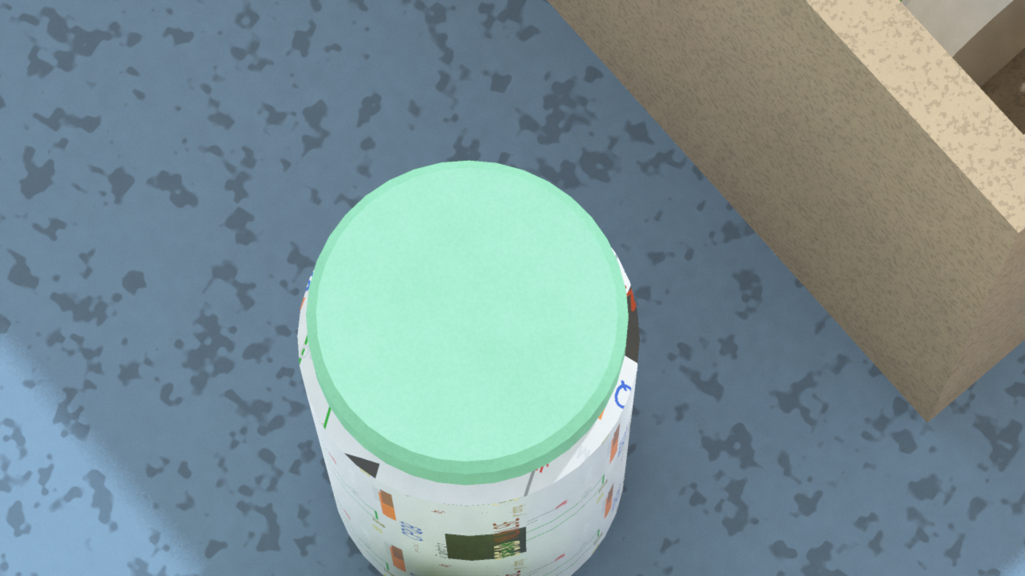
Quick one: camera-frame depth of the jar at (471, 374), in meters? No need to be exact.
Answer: Looks like 0.73 metres.
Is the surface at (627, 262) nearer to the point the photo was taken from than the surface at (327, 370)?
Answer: No
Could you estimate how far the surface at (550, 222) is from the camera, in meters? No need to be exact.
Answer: Looks like 0.73 metres.
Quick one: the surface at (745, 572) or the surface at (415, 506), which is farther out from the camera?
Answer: My answer is the surface at (745, 572).
